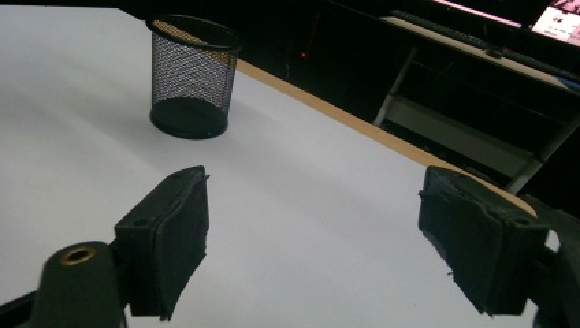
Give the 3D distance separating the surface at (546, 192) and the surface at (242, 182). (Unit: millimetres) Approximately 2135 millimetres
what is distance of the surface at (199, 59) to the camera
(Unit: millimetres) Approximately 260 millimetres
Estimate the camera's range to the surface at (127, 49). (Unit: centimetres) Approximately 44.1 centimetres
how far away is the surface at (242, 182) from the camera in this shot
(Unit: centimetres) Approximately 27.5 centimetres
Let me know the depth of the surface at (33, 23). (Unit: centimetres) Approximately 41.9 centimetres
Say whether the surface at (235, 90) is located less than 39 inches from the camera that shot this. Yes
